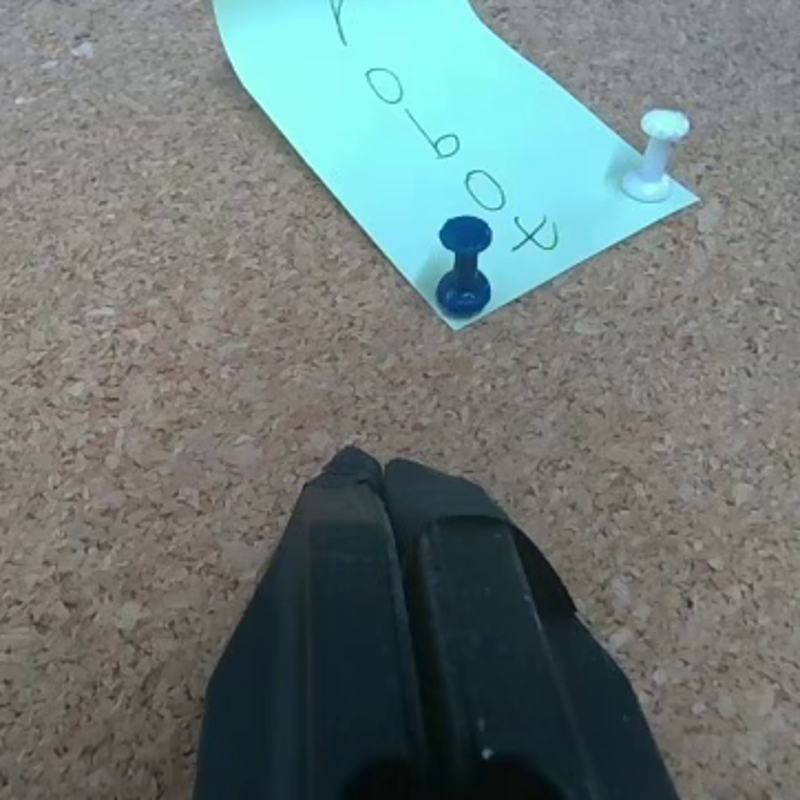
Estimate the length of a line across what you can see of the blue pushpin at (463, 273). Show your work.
Real span ~ 1.4 cm
Opposite edges: (462, 317), (465, 215)
Apparent span = sqrt((465 - 462)**2 + (317 - 215)**2) = 102 px
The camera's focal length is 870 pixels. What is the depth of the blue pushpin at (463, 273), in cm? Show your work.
Depth = focal length * real span / apparent span = 870 * 1.4 / 102 = 11.9 cm
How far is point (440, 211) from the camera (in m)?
0.137
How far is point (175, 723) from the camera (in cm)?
9.3
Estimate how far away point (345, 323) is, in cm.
12.4
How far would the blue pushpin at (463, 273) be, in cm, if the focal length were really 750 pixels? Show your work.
Depth = focal length * real span / apparent span = 750 * 1.4 / 102 = 10.3 cm
